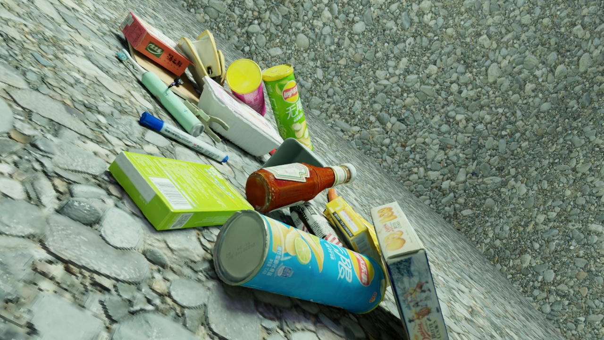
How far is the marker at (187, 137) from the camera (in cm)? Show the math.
Edges: (140, 116), (227, 161)
True size across the view: about 13.8 cm
Apparent size = sqrt((227 - 140)^2 + (161 - 116)^2) = 98 px
Focal length: about 430 px
Distance from the camera = focal length * true size / apparent size = 430 * 13.8 / 98 = 60.6 cm
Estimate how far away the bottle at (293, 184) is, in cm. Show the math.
Edges: (246, 196), (354, 167)
True size across the view: about 16.9 cm
Apparent size = sqrt((354 - 246)^2 + (196 - 167)^2) = 112 px
Distance from the camera = focal length * true size / apparent size = 430 * 16.9 / 112 = 64.9 cm
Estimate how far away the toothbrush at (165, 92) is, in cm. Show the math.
Edges: (123, 49), (201, 133)
True size across the view: about 18.7 cm
Apparent size = sqrt((201 - 123)^2 + (133 - 49)^2) = 115 px
Distance from the camera = focal length * true size / apparent size = 430 * 18.7 / 115 = 69.9 cm
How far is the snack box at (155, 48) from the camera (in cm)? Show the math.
Edges: (122, 22), (187, 67)
True size across the view: about 15.7 cm
Apparent size = sqrt((187 - 122)^2 + (67 - 22)^2) = 79 px
Distance from the camera = focal length * true size / apparent size = 430 * 15.7 / 79 = 85.5 cm
